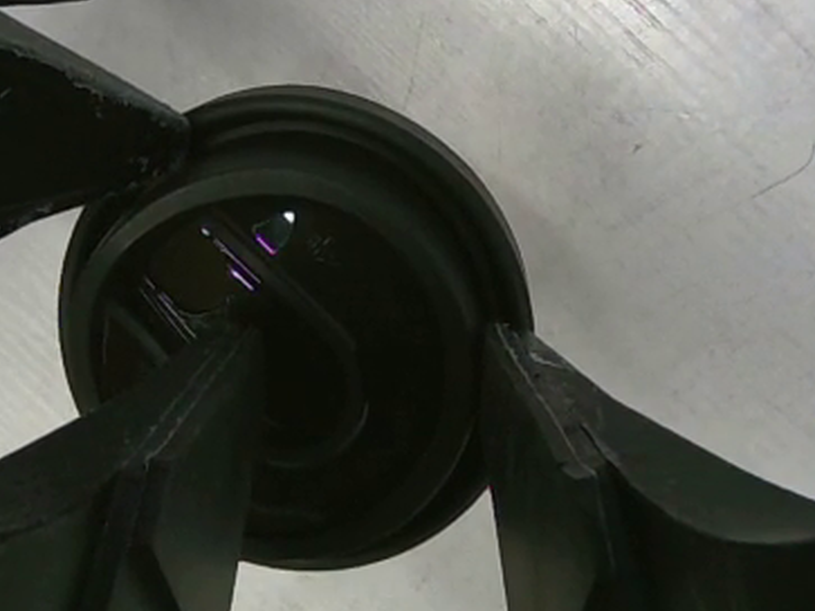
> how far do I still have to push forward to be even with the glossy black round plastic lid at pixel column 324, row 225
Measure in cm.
Approximately 0.6 centimeters
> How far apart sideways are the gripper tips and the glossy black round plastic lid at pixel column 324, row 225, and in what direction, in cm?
Left: 0.5 centimeters
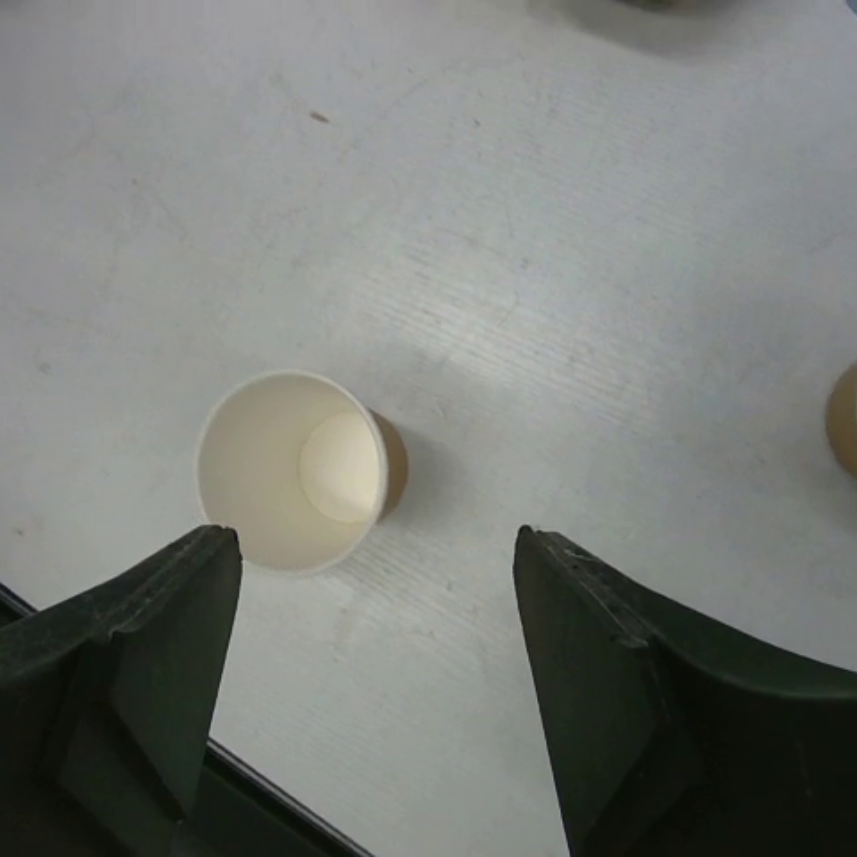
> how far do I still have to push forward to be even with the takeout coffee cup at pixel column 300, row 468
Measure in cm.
Approximately 15.3 centimeters
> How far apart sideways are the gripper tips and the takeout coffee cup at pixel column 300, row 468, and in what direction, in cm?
Left: 4.0 centimeters
